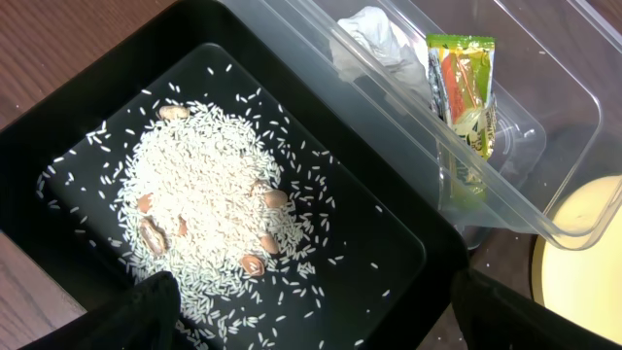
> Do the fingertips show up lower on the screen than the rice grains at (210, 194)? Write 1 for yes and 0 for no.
1
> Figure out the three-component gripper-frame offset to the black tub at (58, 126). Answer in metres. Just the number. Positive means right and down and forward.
(-0.165, -0.012, 0.125)
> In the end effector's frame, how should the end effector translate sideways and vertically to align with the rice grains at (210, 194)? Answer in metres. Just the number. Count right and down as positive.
(-0.073, 0.040)
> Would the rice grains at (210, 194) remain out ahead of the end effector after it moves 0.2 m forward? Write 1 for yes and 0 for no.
0
